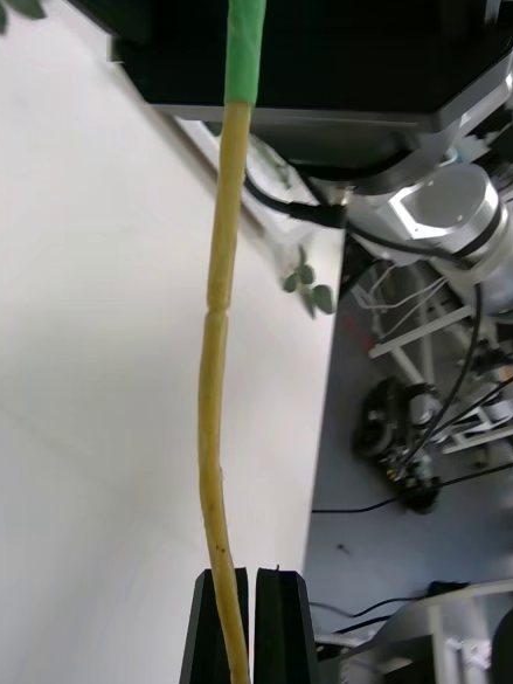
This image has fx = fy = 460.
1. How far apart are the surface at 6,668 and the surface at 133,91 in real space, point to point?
Roughly 0.63 meters.
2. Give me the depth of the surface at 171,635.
The depth is 0.32 meters.
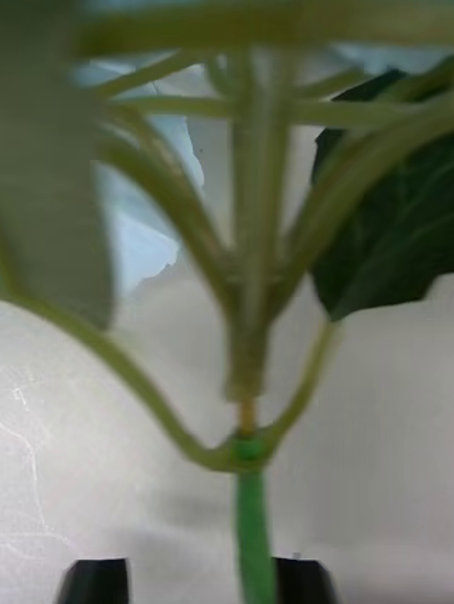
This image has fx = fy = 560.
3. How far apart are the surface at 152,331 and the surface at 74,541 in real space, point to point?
Roughly 0.05 meters.
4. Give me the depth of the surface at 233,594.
The depth is 0.12 meters.
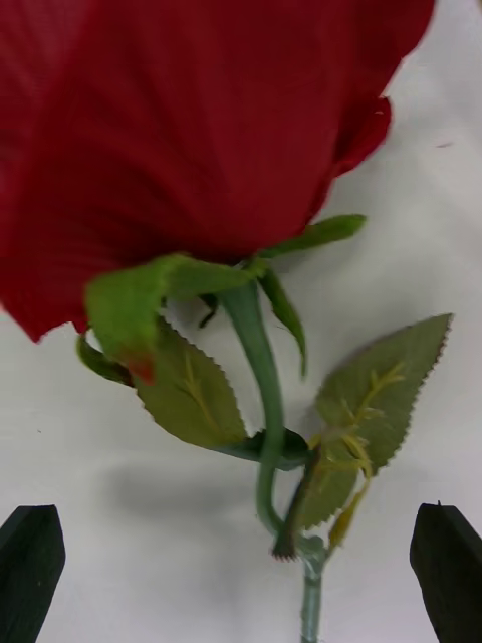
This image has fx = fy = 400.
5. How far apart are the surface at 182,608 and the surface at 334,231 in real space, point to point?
Roughly 0.15 meters.
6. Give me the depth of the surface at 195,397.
The depth is 0.10 meters.
